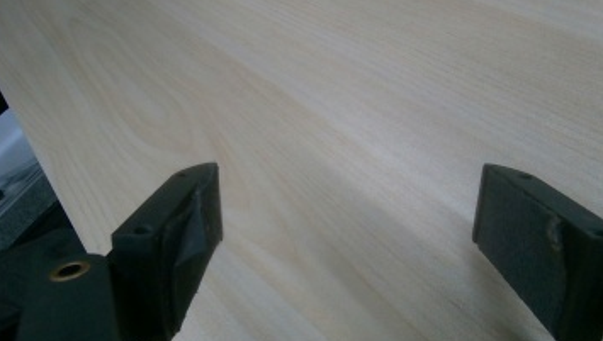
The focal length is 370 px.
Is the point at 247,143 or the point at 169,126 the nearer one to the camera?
the point at 247,143

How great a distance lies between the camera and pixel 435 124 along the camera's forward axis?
0.136 metres

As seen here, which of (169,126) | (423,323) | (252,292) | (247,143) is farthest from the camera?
(169,126)

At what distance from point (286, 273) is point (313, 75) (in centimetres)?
8.7

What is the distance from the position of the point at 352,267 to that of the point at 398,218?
23 millimetres

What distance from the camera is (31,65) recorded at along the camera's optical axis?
24.9cm

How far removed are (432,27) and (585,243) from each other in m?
0.118

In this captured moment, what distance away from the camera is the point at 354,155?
0.143 m

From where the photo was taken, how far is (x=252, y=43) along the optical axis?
187 mm

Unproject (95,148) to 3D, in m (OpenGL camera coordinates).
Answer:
(-0.106, 0.012, -0.193)

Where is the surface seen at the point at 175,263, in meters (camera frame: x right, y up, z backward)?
(-0.025, -0.018, -0.074)

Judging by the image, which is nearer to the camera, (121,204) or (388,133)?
(388,133)

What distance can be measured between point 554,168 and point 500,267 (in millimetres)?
53

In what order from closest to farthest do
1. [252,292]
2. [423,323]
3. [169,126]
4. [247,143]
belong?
[423,323], [252,292], [247,143], [169,126]

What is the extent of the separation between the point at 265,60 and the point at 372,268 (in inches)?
4.35

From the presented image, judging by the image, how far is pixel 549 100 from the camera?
0.126m

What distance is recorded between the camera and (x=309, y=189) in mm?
143

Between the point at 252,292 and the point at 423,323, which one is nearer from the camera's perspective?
the point at 423,323

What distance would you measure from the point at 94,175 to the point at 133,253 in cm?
14.1

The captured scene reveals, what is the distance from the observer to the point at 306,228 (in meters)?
0.137

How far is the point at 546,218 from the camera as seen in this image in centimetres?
7.0

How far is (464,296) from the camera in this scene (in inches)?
4.39

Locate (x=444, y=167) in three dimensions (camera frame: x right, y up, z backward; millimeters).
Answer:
(51, 1, -129)
